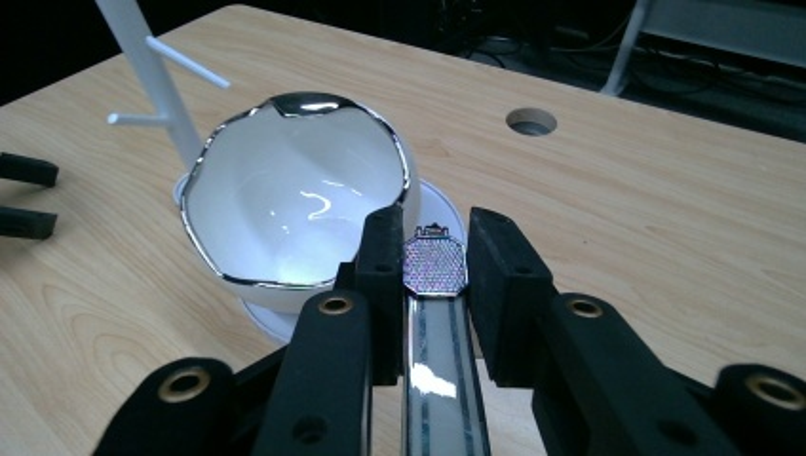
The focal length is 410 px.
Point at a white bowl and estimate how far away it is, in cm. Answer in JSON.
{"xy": [307, 162], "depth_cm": 29.2}
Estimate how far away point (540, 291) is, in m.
0.074
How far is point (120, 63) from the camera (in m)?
0.538
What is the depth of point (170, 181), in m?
0.377
